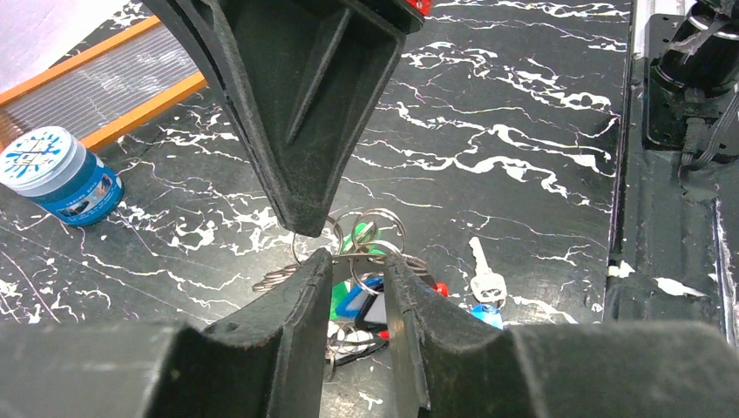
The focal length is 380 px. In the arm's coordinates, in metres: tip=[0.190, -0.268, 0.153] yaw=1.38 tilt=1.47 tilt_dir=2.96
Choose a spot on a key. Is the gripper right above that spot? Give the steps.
Key: pixel (488, 287)
Spot straight below the gripper: (379, 348)
Offset right in the image ~ 0.081 m
Offset up in the image ~ 0.039 m
Image right, in the arm's axes = (cos(yaw), sin(yaw)) = (cos(1.38), sin(1.38)) = (0.190, 0.982)
Image up, in the arm's axes = (-sin(yaw), cos(yaw)) = (-0.982, 0.190)
Move = offset right * image right + offset up * image up = 0.081 * (0.190, 0.982) + 0.039 * (-0.982, 0.190) = (-0.023, 0.087) m
Goal = tip + move = (0.190, -0.268) + (-0.023, 0.087) = (0.167, -0.181) m
Length of the move = sqrt((-0.023)**2 + 0.087**2) = 0.090 m
Lined up (within 0.02 m)? 0.090 >= 0.02, so no
